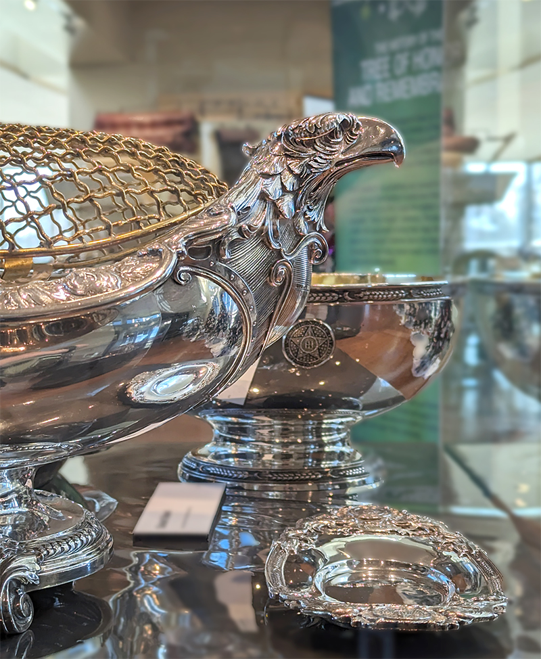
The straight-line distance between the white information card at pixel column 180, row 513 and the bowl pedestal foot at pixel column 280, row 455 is 12.0 cm.
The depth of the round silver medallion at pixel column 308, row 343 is 80.1 cm.
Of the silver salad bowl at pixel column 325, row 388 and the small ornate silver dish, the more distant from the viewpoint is the silver salad bowl.
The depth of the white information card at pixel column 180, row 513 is 74.8 cm.
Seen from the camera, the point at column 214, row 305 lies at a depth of 64.1 cm.
